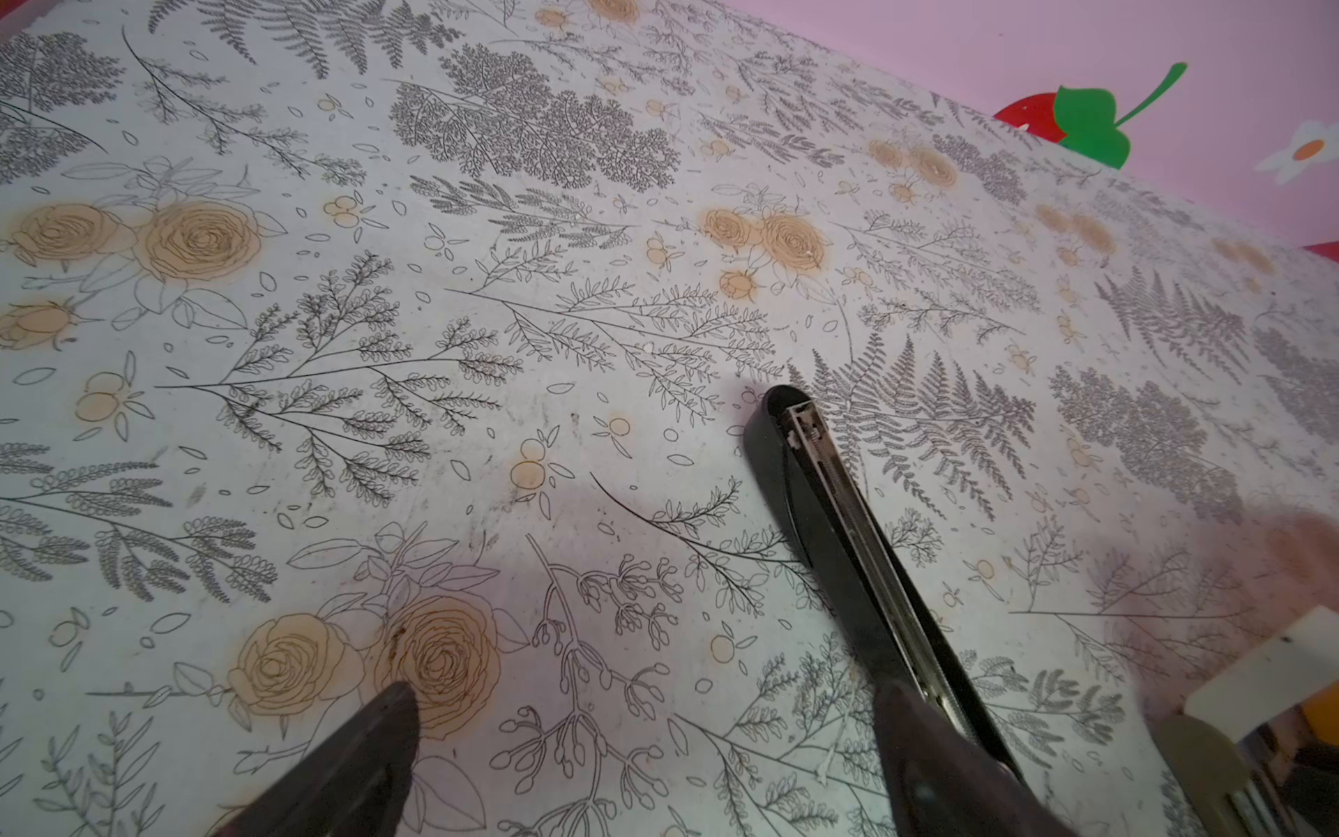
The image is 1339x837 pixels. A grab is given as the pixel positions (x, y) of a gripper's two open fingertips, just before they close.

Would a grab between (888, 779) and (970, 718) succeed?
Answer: No

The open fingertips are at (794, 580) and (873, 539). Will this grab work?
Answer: Yes

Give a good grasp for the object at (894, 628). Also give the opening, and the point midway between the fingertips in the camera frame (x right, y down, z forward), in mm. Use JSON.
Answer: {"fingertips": [[765, 589], [893, 528]], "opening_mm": 69, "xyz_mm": [74, 45, 190]}

